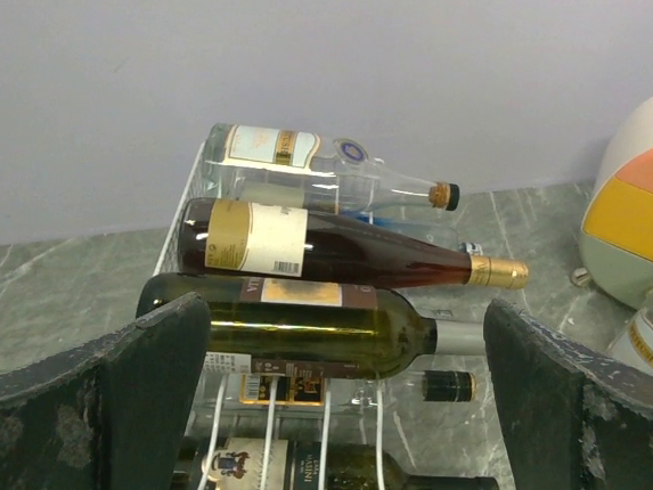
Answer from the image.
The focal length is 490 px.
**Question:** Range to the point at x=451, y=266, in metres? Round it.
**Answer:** 0.45

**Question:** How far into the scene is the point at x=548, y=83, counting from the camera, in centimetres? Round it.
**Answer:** 65

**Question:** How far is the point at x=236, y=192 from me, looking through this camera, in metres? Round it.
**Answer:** 0.47

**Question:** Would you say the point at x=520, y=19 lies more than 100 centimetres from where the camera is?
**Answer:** Nope

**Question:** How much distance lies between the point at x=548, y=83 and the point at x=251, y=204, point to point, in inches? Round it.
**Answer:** 18

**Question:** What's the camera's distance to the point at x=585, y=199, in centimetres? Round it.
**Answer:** 77

